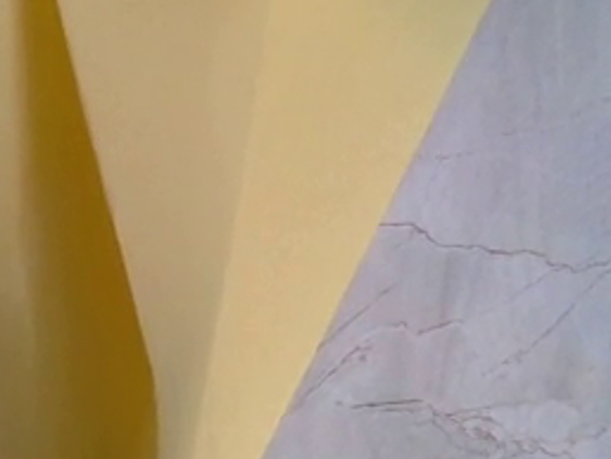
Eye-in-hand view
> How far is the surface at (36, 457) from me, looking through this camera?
Somewhere near 8.0 cm.
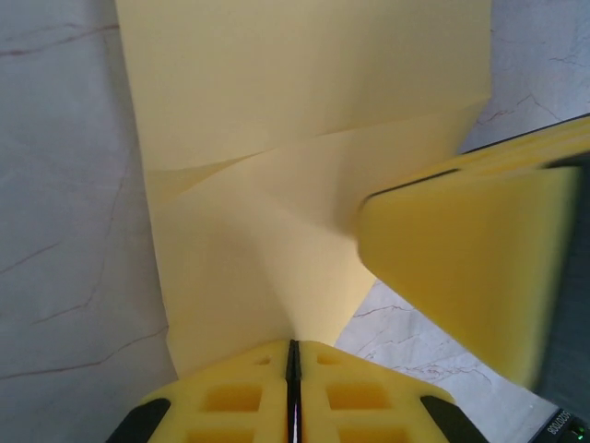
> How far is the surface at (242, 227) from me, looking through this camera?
Somewhere near 7.5 cm.
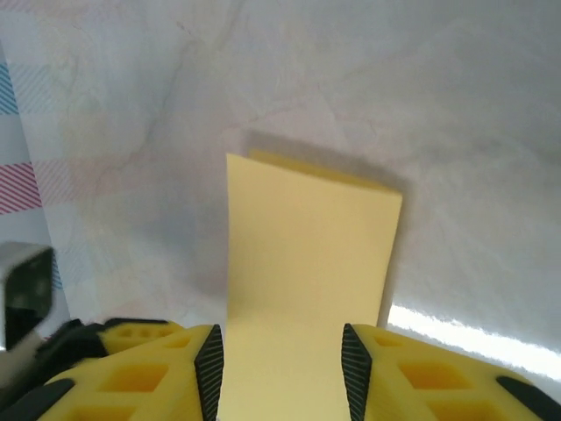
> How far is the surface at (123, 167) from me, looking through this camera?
Somewhere near 32.9 cm.
